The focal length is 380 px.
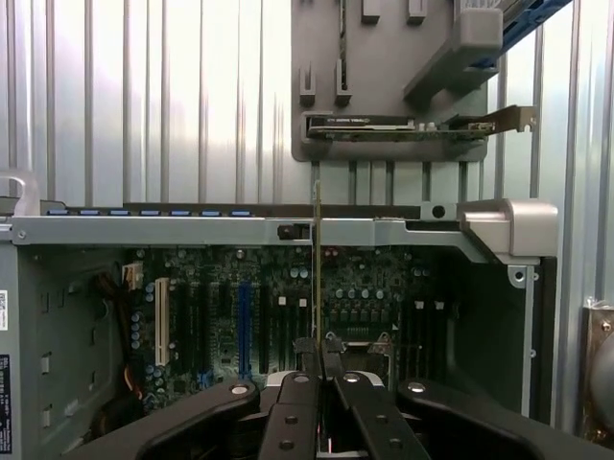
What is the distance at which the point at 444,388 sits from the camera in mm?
101

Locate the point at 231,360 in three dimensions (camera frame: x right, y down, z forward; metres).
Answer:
(-0.076, 0.129, 0.386)

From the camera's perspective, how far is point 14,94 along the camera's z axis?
386 millimetres

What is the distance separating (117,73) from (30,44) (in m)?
0.094

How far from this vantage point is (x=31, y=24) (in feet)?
1.267

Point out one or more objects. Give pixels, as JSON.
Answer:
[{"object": "gpu", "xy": [317, 259]}]

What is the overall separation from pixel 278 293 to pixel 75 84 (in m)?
0.302

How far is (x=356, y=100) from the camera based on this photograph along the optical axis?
386 mm

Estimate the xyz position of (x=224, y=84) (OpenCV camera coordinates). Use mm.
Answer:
(-84, -157, 392)

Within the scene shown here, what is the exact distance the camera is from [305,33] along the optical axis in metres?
0.385

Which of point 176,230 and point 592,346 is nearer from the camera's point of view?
point 176,230

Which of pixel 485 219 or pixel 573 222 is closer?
pixel 485 219

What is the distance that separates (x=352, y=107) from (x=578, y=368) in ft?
1.246

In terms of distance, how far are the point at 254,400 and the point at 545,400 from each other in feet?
0.755

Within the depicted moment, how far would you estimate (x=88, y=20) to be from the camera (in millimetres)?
388

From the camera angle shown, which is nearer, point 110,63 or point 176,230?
point 176,230

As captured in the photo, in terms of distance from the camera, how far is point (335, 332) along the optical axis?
0.387 metres

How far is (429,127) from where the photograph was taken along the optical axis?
1.046ft
